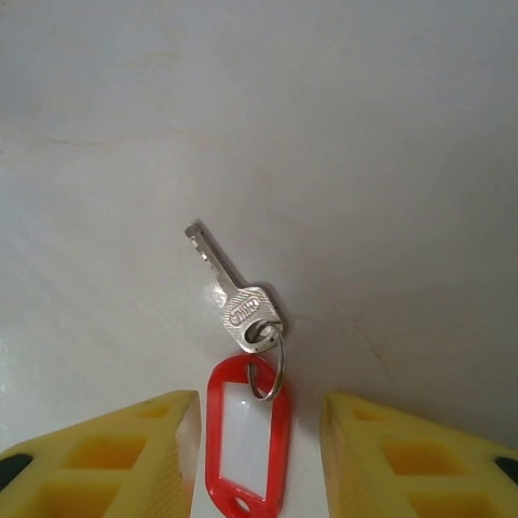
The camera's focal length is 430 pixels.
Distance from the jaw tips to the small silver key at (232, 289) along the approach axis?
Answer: 2.0 centimetres along the approach axis.
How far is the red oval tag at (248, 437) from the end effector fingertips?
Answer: The fingertips are 1.4 centimetres from the red oval tag at (248, 437).
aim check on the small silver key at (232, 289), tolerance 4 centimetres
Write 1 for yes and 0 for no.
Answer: 1
